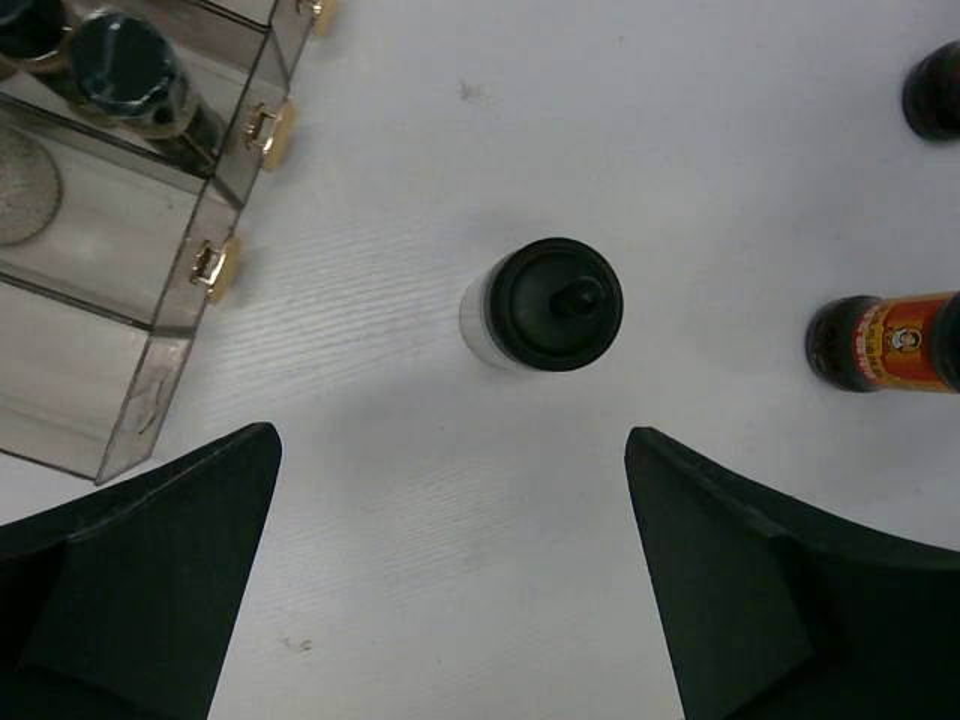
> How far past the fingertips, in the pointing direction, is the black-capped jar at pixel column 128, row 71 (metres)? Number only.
0.159
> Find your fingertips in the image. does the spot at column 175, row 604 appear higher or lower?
lower
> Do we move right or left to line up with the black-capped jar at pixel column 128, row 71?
left
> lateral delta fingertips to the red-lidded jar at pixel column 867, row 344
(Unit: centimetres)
24.3 right
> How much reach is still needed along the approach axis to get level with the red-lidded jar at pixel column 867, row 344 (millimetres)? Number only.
155
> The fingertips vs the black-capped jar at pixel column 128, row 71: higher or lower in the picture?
lower
